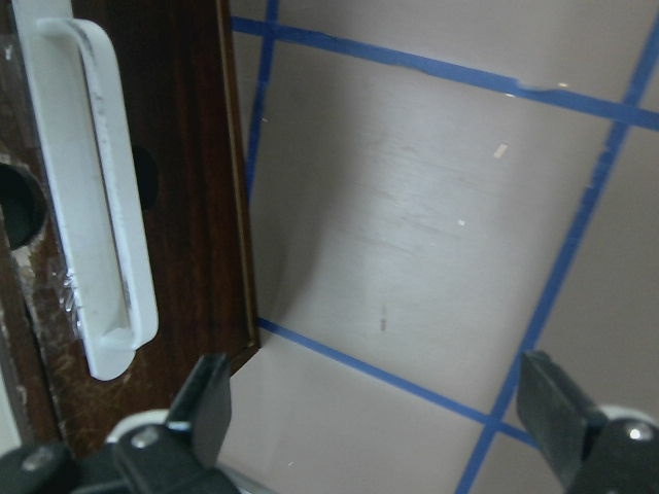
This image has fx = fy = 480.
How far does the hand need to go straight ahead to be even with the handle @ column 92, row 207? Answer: 8.9 centimeters
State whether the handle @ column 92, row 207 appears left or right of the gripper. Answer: Left
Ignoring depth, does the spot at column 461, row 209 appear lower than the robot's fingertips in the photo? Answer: No
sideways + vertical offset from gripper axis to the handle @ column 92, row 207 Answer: 13.6 centimeters left, then 4.0 centimeters up
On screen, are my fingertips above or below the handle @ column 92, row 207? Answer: Below
